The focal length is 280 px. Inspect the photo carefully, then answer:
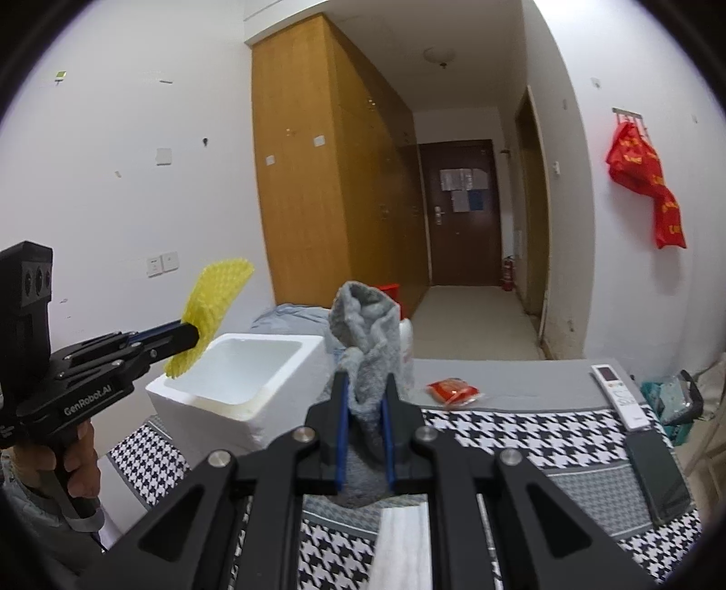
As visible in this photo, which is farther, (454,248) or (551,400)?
(454,248)

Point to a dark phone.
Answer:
(658, 481)

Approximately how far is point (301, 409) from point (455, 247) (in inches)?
147.57

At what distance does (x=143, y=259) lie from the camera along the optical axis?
932mm

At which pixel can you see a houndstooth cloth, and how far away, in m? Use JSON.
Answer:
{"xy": [522, 440], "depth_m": 0.313}

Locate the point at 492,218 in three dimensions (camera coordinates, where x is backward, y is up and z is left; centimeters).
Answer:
(-332.2, 122.4, -173.5)

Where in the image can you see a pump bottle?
[404, 331]

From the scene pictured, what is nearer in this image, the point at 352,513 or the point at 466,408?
the point at 352,513

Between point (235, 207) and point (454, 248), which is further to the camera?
point (454, 248)

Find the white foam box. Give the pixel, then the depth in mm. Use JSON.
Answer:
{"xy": [236, 386], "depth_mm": 393}

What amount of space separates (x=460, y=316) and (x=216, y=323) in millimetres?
2796

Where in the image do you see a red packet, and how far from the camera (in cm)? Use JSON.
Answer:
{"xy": [454, 390], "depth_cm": 42.1}

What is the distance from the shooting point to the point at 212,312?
174 millimetres

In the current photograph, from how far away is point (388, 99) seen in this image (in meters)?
2.19

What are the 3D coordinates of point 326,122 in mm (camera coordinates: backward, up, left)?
(-1286, 1034, 209)

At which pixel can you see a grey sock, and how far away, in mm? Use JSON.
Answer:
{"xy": [368, 331], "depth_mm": 136}

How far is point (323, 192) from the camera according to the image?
1439mm

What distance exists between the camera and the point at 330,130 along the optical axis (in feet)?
4.24

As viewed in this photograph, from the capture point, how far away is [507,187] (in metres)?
3.09

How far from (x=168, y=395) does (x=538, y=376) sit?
1.913 feet

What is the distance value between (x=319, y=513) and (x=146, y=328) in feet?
3.83

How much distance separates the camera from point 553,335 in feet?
5.29

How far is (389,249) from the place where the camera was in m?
2.16
